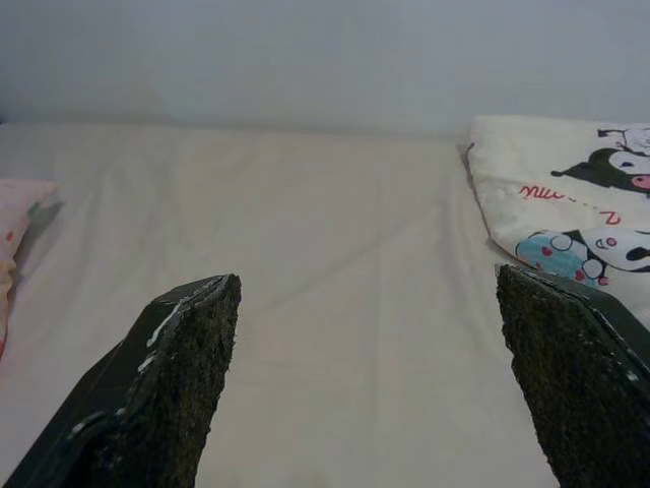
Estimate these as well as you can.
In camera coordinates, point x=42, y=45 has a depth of 85.6 centimetres.
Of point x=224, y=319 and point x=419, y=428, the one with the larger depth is point x=419, y=428.
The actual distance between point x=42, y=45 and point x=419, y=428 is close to 101.2 centimetres.
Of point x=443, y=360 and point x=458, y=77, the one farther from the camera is point x=458, y=77.
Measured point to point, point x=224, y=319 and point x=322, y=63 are 83.3 centimetres apart.
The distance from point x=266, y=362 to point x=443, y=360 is 20.9 centimetres.
